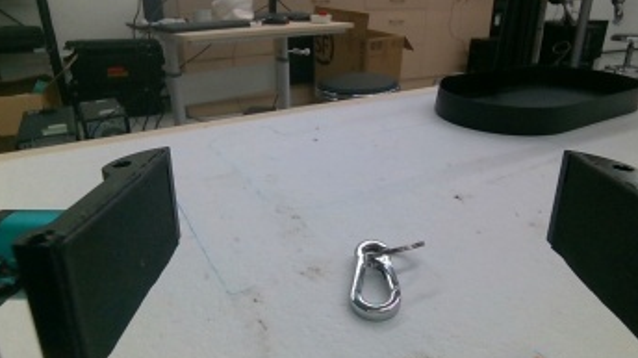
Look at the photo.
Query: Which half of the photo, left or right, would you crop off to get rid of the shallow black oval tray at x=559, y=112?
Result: right
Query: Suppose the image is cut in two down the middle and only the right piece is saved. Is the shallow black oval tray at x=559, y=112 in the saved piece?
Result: yes
